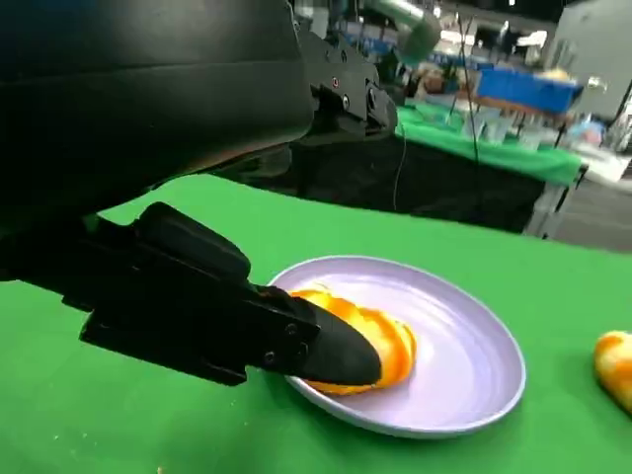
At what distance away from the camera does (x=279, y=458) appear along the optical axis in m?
0.200

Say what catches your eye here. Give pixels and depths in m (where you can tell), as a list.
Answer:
- plate [464,366]: 0.289 m
- bun [380,341]

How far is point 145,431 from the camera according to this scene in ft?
0.663

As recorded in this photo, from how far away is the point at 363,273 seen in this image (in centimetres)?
36.6

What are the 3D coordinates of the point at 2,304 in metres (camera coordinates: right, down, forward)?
(-0.225, 0.047, 0.271)

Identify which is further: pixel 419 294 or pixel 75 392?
pixel 419 294

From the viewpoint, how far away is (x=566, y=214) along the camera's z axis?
1.098 m

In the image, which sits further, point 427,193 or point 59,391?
point 427,193

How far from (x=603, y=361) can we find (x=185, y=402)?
317 millimetres

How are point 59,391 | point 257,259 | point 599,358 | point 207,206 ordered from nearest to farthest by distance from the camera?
point 59,391 < point 599,358 < point 257,259 < point 207,206

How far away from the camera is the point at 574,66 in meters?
1.294

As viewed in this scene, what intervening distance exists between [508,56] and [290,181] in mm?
5015

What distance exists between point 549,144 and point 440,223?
0.779 m

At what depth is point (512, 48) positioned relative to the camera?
4.825 m

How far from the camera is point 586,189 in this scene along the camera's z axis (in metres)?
1.073

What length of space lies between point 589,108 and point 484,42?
431.9cm

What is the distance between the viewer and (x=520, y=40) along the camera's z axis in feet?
15.670

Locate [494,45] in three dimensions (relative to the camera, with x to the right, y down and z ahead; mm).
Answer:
(2167, -2427, 4830)
